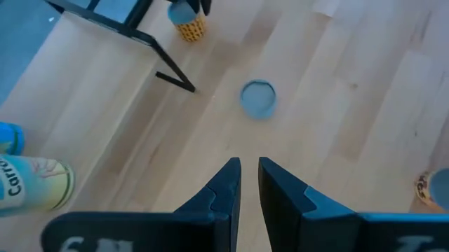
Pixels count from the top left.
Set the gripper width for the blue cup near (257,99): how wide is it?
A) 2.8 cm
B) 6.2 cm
B) 6.2 cm
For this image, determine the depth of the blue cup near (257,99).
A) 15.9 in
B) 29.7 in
A) 15.9 in
